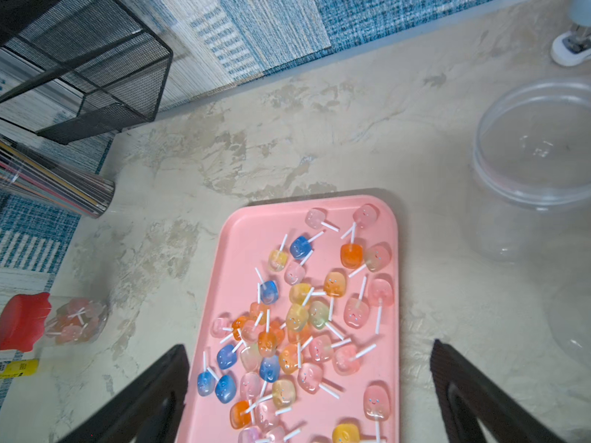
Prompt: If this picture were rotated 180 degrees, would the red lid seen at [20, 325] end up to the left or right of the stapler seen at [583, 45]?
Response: right

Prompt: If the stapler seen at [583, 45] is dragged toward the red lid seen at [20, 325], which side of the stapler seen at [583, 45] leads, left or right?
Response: left

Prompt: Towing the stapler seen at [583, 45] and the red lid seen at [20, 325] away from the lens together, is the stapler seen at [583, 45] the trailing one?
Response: yes

